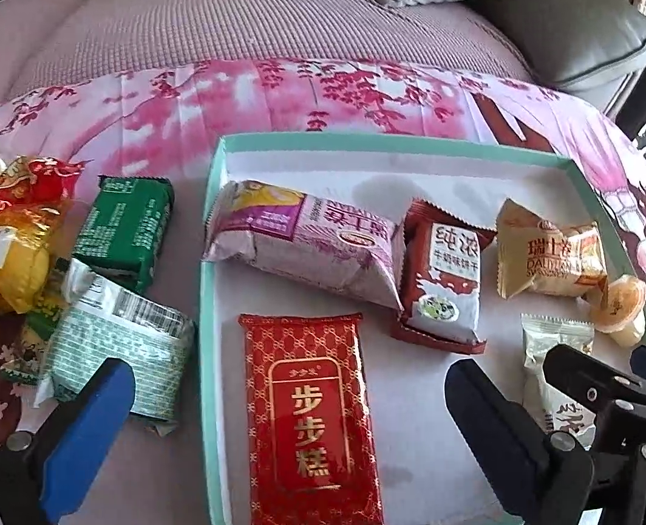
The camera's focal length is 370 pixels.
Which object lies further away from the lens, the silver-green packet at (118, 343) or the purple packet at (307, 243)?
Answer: The purple packet
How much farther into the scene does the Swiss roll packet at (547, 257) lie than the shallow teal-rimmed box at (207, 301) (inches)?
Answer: About 1.1 in
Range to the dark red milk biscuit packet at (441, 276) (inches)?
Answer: About 7.0 in
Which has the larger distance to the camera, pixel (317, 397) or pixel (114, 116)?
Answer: Pixel (114, 116)
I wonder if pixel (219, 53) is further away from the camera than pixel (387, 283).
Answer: Yes
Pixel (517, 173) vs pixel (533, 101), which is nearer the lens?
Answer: Pixel (517, 173)
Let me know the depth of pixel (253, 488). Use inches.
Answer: About 5.2 in
